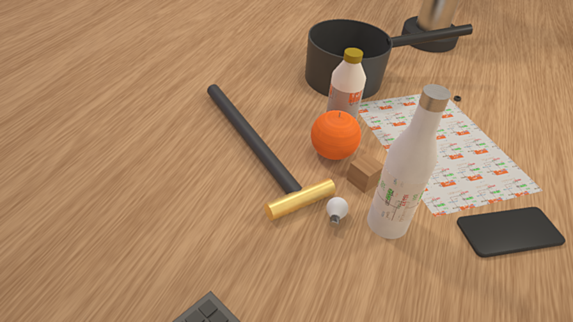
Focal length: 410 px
> Tell me the distance between the cube at <364, 172> and the hammer at <272, 164>.
1: 14.3 centimeters 2: 31.5 centimeters
1
> Tell me the distance between the bulb at <336, 211> and the pot at <364, 40>.
1: 14.3 centimeters 2: 26.0 centimeters 3: 47.1 centimeters
3
> Tell me the distance between pixel <368, 180> and pixel <398, 30>.
1: 35.9 centimeters 2: 101.6 centimeters 3: 170.9 centimeters 4: 60.4 centimeters
4
> Tell me the distance between pixel <231, 91> and pixel <403, 122>.
1: 34.4 centimeters 2: 66.5 centimeters 3: 17.8 centimeters
1
> Tell me the distance between pixel <549, 96> and pixel <388, 69>.
1: 34.8 centimeters 2: 20.4 centimeters
1
> What depth would a depth sensor at the camera report for the cube at <364, 172>?
1: 62.7 centimeters 2: 151.8 centimeters 3: 97.6 centimeters
1
> Please tell me the depth of the pot at <364, 40> as seen from the camera.
1: 90.2 centimeters 2: 49.8 centimeters
1
